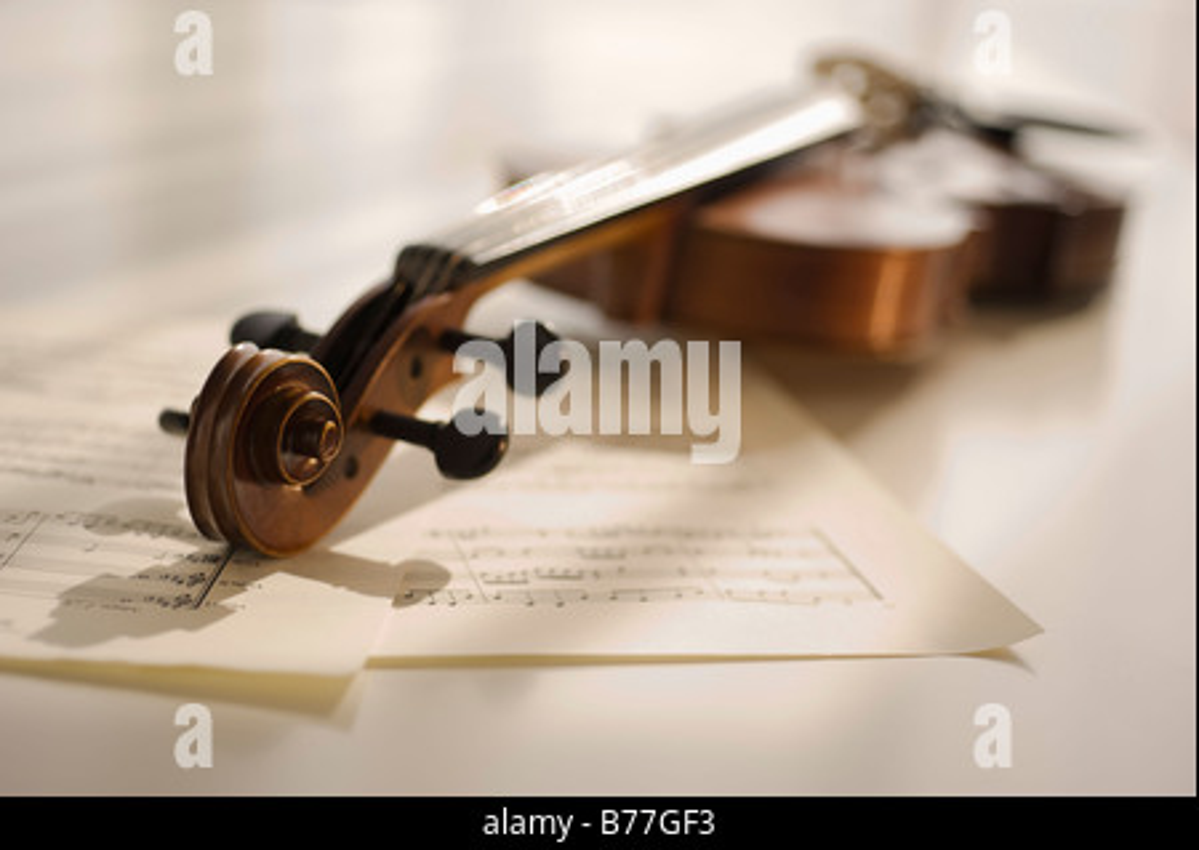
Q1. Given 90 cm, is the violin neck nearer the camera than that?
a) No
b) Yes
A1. b) Yes

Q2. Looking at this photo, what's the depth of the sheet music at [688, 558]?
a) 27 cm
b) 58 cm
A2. b) 58 cm

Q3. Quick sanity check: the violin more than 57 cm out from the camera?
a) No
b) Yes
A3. b) Yes

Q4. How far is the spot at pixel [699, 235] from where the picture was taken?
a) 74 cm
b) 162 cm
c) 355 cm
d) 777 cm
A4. a) 74 cm

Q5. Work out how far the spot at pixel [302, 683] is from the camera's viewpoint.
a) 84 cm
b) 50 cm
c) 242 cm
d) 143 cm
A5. b) 50 cm

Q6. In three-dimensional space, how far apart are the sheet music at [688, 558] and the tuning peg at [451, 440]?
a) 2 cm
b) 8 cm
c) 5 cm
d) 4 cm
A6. b) 8 cm

